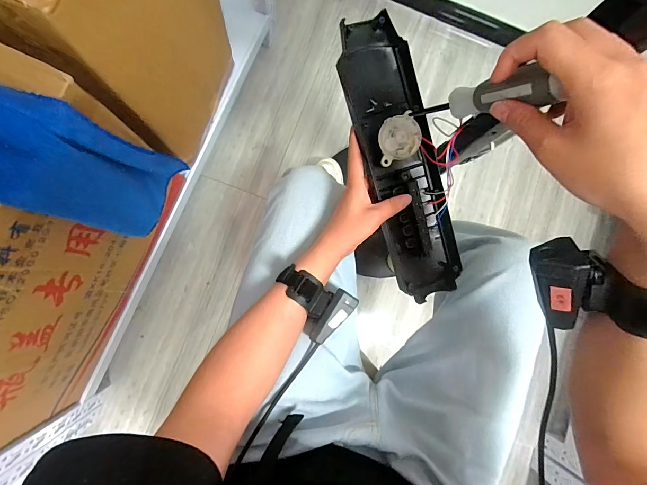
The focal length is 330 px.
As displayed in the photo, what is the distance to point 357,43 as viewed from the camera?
1.305 ft

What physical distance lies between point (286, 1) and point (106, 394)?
133.9 cm

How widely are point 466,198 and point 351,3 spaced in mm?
794

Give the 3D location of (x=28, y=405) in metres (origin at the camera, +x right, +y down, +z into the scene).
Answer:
(-0.531, 0.293, 0.587)

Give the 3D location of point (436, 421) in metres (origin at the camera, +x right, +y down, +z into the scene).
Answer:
(0.142, 0.225, 0.419)

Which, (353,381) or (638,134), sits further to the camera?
(353,381)

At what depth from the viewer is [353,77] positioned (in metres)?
0.413

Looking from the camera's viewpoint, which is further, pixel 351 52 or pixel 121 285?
pixel 121 285

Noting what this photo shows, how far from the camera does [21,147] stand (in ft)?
1.192

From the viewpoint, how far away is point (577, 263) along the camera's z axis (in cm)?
22.7

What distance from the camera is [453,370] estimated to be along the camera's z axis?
43.3cm

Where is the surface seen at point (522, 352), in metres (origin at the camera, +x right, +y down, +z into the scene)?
(0.255, 0.142, 0.430)

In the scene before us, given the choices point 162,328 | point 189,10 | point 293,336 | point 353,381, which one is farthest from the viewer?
point 162,328

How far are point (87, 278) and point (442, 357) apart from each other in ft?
1.984

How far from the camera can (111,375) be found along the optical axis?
908 mm

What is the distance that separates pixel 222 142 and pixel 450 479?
0.960m

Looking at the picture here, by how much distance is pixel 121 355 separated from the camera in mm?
918

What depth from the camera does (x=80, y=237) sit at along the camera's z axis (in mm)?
521

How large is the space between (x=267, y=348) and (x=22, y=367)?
459 mm

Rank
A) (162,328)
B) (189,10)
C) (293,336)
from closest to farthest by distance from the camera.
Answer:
(293,336), (189,10), (162,328)

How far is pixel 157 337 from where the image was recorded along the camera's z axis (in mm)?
953

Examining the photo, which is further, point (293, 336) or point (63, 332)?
point (63, 332)

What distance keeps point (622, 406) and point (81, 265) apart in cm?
70.4
